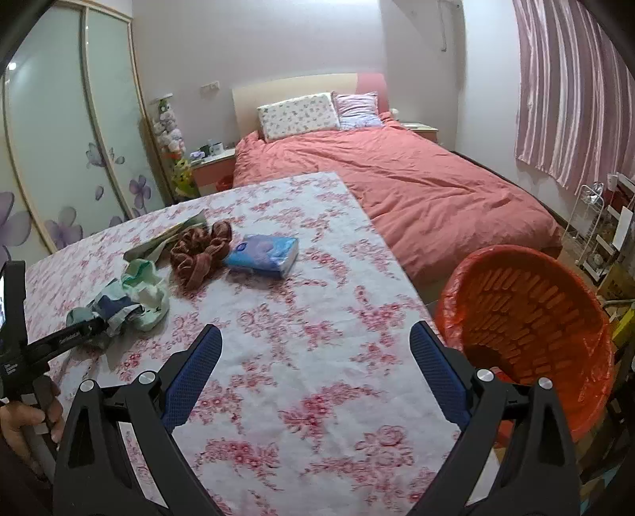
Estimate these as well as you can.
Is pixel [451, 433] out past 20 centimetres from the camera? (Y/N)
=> N
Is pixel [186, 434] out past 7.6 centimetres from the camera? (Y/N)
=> Y
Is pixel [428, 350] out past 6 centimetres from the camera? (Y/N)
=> Y
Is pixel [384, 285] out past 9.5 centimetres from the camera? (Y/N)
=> Y
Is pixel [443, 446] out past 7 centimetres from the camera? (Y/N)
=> Y
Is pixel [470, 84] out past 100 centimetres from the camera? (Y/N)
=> Y
